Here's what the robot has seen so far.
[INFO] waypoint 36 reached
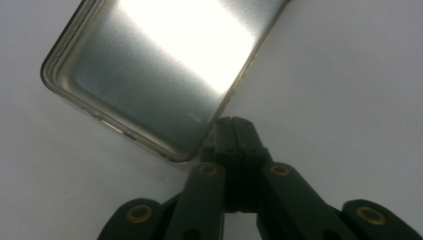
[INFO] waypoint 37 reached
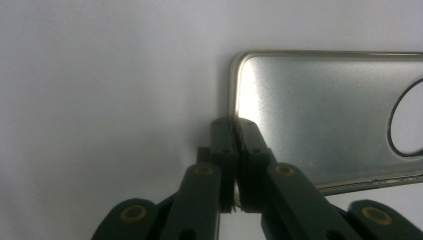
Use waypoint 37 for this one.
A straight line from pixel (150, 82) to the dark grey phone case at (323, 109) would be 82 mm long.
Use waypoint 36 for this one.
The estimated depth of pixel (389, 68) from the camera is 138 mm.
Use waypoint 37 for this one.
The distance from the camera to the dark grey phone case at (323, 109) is 102 mm.
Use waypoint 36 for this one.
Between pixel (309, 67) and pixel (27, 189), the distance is 178 mm.
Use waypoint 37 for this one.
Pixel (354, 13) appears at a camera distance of 112 mm.
